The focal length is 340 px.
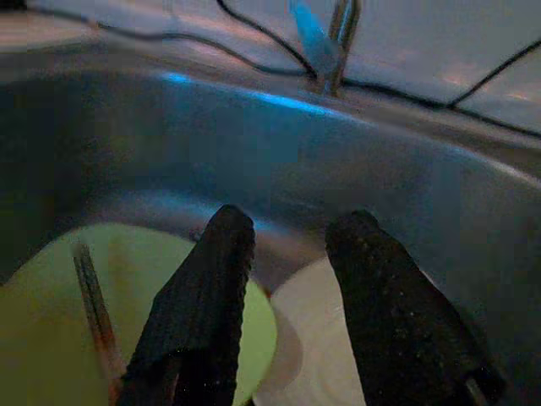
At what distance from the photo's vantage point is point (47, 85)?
0.934 ft

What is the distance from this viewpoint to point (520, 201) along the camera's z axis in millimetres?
293

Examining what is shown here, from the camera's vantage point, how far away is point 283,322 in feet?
0.986

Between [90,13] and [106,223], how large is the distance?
267 mm

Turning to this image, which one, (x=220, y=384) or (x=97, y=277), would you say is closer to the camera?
(x=220, y=384)

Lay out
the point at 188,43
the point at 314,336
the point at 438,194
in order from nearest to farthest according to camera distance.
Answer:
the point at 314,336 → the point at 438,194 → the point at 188,43

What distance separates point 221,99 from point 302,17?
109 millimetres

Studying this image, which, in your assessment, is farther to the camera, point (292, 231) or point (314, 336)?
point (292, 231)

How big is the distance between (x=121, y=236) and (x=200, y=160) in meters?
0.115

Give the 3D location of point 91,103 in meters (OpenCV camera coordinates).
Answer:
(-0.167, -0.091, 0.318)

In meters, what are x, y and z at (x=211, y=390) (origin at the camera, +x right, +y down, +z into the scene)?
(-0.011, 0.035, 0.062)

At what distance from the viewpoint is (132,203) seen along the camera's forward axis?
37.8 centimetres

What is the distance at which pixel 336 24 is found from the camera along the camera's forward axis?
0.338 m

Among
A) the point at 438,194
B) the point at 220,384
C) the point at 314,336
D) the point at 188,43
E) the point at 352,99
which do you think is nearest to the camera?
the point at 220,384

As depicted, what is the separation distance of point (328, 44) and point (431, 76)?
0.148 metres

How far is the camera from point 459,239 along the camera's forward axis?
0.333 meters

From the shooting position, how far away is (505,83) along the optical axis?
376mm

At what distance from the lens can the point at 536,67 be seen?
14.41 inches

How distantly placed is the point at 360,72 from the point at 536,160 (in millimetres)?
201

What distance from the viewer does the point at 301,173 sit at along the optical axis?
0.369m

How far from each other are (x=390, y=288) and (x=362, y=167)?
0.979 feet

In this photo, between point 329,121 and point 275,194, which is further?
point 275,194

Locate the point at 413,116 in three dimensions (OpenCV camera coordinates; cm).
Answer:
(15.3, -8.9, 36.1)
